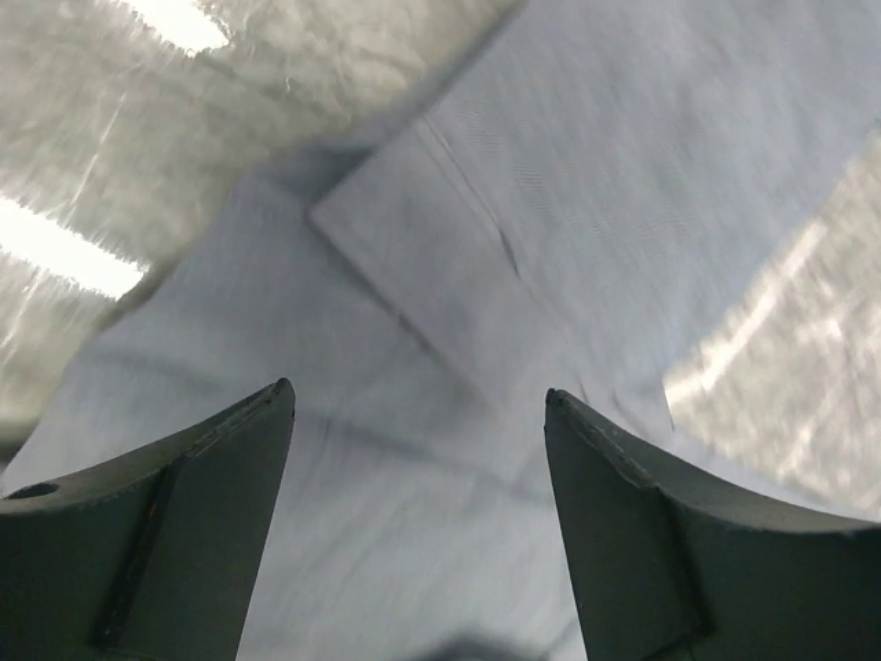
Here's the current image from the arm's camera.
Hey, is the grey cloth at (555, 230) within 4 centimetres of your fingertips right now? Write 1 for yes and 0 for no.
0

